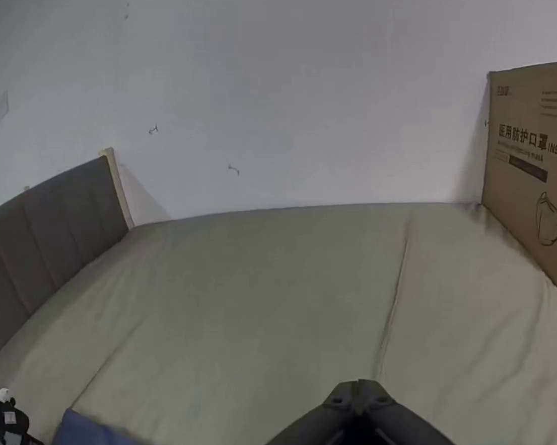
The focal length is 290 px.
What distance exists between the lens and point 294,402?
0.33 metres

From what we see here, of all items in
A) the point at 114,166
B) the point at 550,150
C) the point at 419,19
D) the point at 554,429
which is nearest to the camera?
the point at 554,429

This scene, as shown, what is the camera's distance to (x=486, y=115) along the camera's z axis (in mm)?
778

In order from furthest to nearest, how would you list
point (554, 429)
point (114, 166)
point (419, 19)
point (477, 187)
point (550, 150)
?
point (114, 166) → point (477, 187) → point (419, 19) → point (550, 150) → point (554, 429)

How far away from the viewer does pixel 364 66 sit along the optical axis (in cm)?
84.5

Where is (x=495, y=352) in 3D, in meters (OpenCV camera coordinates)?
(0.318, 0.192, 0.307)

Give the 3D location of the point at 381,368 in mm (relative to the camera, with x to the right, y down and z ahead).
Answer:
(138, 205, 345)

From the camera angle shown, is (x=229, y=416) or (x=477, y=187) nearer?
(x=229, y=416)

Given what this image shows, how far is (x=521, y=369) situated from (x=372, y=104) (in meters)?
0.88

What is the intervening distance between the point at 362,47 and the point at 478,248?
0.73m

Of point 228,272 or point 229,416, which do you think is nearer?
point 229,416

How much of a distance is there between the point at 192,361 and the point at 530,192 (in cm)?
86.3

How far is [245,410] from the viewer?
331 millimetres

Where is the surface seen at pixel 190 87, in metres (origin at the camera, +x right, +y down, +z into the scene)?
(-0.357, -0.515, 1.020)

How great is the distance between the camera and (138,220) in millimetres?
1315

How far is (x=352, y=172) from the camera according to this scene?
991 millimetres

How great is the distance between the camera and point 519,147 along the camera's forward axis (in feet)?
1.92

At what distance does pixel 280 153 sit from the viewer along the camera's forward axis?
103.4 cm

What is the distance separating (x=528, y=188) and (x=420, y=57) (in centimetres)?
55.3

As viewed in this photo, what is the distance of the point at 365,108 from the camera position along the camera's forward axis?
89.8 centimetres

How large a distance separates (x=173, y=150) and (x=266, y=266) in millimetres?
728

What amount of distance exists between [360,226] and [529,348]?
1.883 feet

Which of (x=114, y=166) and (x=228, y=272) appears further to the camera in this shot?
(x=114, y=166)
